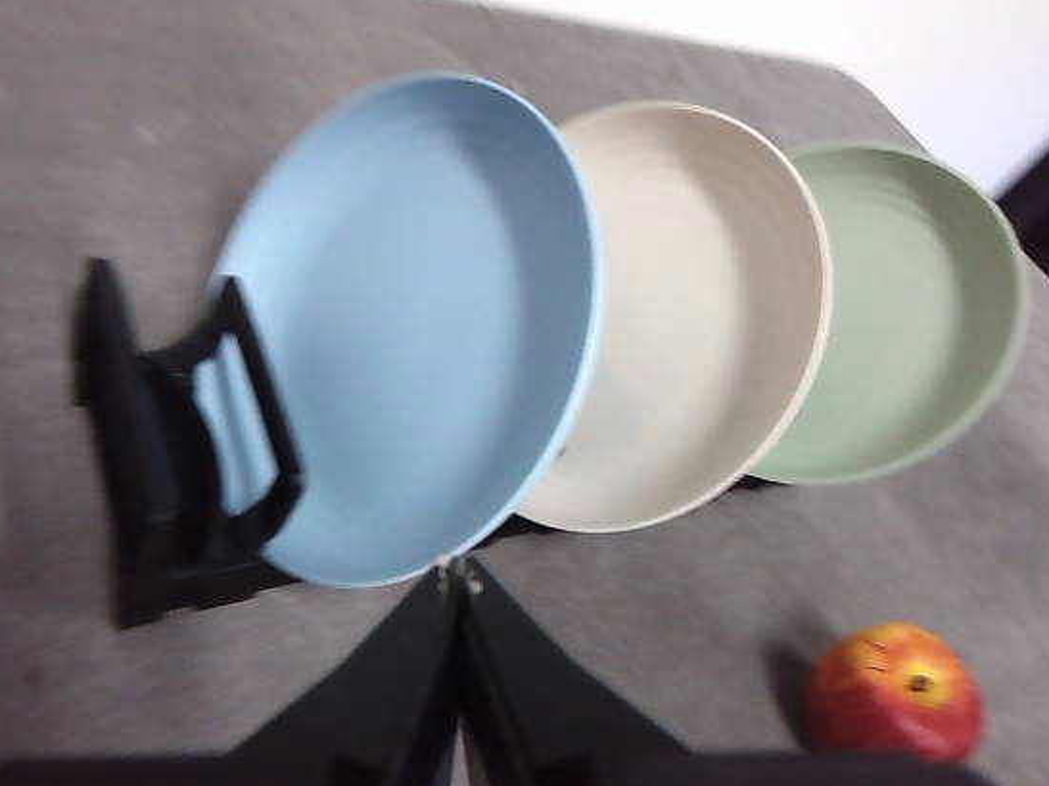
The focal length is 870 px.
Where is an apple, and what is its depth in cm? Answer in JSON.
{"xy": [892, 689], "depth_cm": 39.9}
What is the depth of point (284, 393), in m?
0.39
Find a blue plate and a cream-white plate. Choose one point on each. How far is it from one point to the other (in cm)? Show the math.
Blue plate: at (411, 252), depth ~ 36.7 cm
Cream-white plate: at (708, 223), depth ~ 40.3 cm
Gap in the image plane ~ 13.7 cm
Depth gap = 40.3 - 36.7 = 3.6 cm
Straight-line distance = sqrt(gap in the image plane**2 + depth gap**2) = sqrt(13.7**2 + 3.6**2) = 14.2 cm
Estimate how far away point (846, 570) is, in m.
0.52
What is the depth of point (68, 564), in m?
0.34
